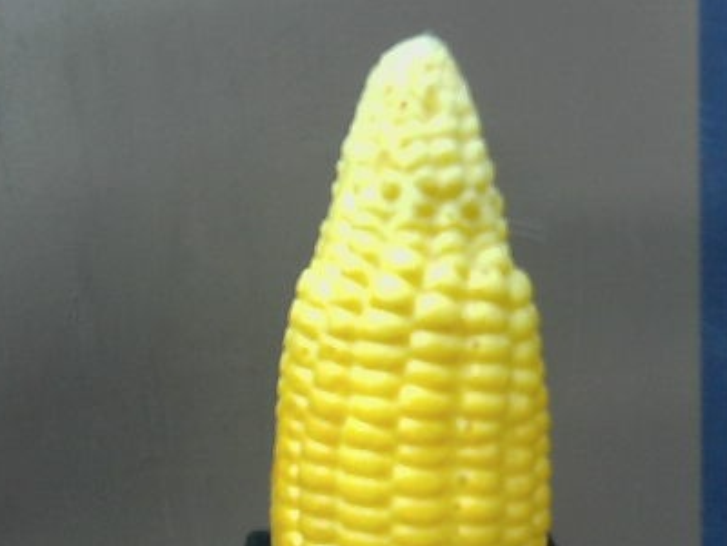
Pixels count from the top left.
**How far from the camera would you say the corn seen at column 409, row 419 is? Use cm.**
11.8 cm

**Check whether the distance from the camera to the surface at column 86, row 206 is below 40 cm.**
yes

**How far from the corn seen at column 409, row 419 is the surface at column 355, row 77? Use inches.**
4.9 in

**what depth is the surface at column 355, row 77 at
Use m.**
0.220 m

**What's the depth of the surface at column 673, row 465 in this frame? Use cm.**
24.5 cm

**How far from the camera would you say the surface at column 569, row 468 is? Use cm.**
24.3 cm

